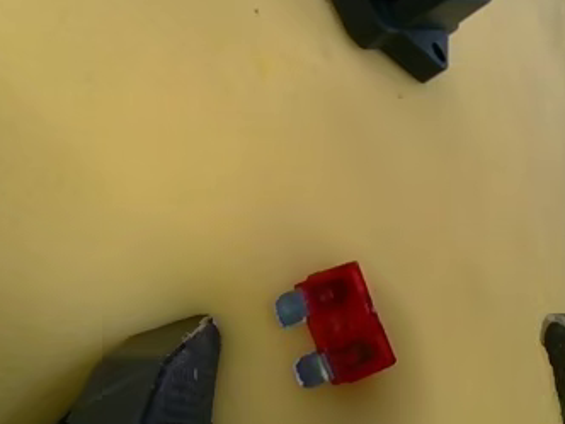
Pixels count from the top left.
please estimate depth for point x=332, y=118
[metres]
0.137 m
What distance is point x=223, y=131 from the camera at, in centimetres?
11.1 cm
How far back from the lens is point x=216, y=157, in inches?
4.3 in
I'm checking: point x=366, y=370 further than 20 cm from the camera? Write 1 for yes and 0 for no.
0
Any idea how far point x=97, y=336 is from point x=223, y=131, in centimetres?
4.2 cm
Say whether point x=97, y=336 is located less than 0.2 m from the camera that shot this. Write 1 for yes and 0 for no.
1
